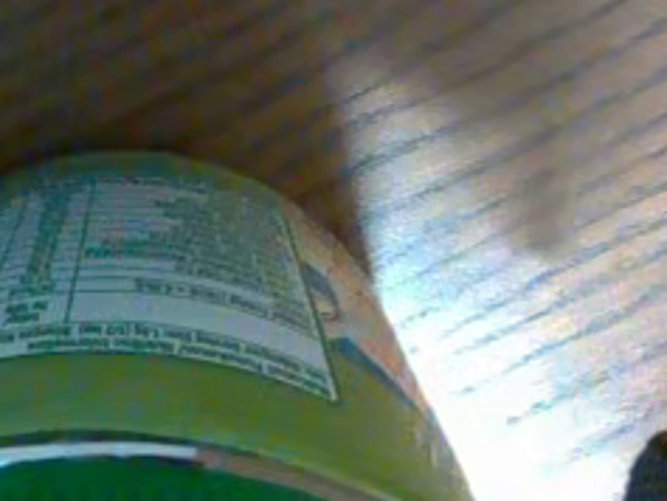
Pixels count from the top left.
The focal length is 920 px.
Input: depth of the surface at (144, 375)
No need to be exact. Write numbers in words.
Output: sixty-five millimetres
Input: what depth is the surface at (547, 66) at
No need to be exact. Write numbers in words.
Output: one hundred fourteen millimetres
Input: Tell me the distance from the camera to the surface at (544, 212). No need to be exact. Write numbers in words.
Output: one hundred twenty-two millimetres
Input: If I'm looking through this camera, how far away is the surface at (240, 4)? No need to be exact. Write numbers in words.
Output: one hundred four millimetres
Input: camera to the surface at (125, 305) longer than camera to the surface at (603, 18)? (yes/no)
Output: no
